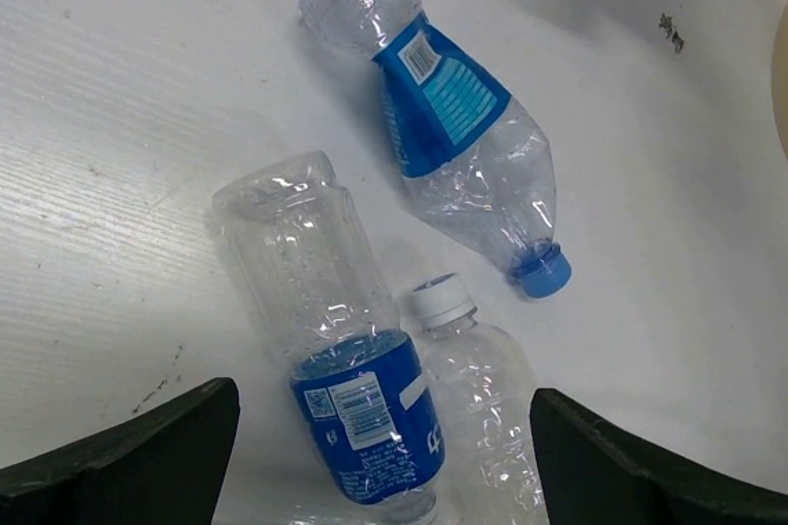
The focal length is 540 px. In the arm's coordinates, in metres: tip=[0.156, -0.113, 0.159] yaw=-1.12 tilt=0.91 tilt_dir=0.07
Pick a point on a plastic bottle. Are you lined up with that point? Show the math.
Plastic bottle: pixel (480, 379)
Where the gripper would land if lowered straight down: (267, 352)
Offset right in the image ≈ 0.127 m
Offset up in the image ≈ -0.020 m
Image right, in the arm's axes = (cos(yaw), sin(yaw)) = (cos(-1.12), sin(-1.12)) = (0.436, -0.900)
Image up, in the arm's axes = (-sin(yaw), cos(yaw)) = (0.900, 0.436)
Move = offset right * image right + offset up * image up = 0.127 * (0.436, -0.900) + (-0.020) * (0.900, 0.436) = (0.037, -0.123) m
Goal = tip + move = (0.156, -0.113) + (0.037, -0.123) = (0.193, -0.236) m
Distance to move = sqrt(0.037^2 + (-0.123)^2) = 0.128 m
Lined up (within 0.02 m)? 0.128 >= 0.02, so no
